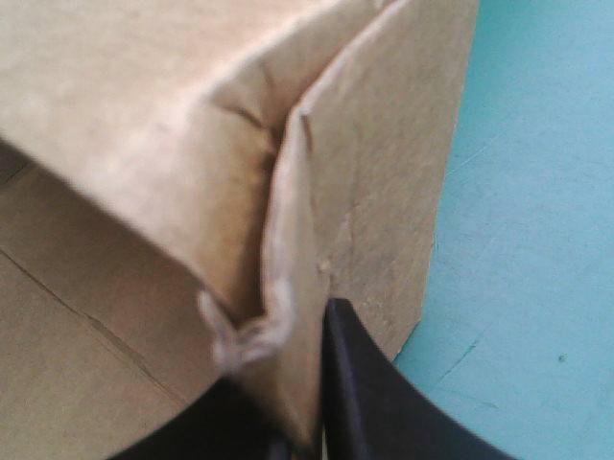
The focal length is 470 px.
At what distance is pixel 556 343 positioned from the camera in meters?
0.214

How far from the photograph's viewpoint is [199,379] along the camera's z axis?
9.17 inches

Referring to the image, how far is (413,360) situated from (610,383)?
8.2 cm

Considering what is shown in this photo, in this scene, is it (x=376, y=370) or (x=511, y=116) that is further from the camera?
(x=511, y=116)

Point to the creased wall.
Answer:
[374, 172]

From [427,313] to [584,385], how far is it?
70 millimetres

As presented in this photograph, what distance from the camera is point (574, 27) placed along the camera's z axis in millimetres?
294

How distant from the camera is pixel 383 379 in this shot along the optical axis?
0.082 metres

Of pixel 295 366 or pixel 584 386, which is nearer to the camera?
pixel 295 366

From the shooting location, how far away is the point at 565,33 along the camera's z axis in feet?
0.962

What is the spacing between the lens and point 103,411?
9.25 inches

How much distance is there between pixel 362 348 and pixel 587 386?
0.163 m

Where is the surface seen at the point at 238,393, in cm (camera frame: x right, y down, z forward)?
(-1.1, 2.9, 7.5)

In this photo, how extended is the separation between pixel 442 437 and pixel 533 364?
0.173 m

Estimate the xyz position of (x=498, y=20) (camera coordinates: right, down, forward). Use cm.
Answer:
(12.4, -12.1, 30.9)

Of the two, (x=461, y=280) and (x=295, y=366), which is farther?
(x=461, y=280)

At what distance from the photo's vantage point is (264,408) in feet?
0.235

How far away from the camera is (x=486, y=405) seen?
0.685 ft
